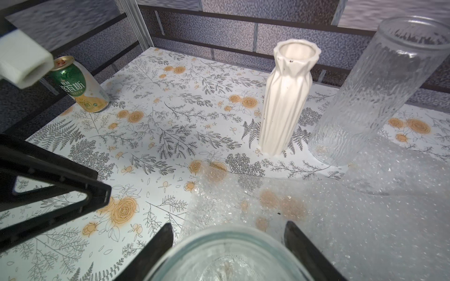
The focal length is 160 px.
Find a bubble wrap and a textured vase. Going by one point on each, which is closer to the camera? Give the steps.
Bubble wrap: pixel (374, 218), depth ~ 24.4 cm
Textured vase: pixel (289, 80), depth ~ 19.4 cm
Comparison: 19.4 < 24.4
Closer to the camera: textured vase
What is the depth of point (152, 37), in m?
0.614
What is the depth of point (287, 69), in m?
0.183
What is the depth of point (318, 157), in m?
0.305
